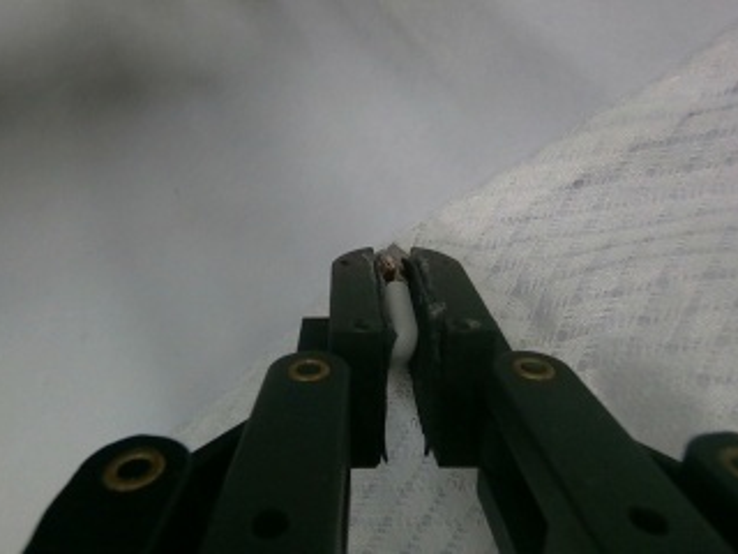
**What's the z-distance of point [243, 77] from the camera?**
16.0 cm.

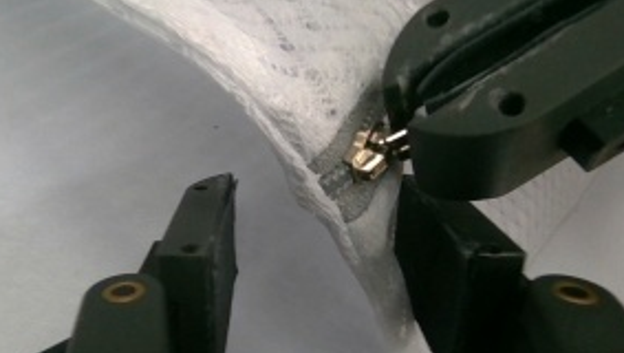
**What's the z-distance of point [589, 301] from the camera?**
6.7 cm.

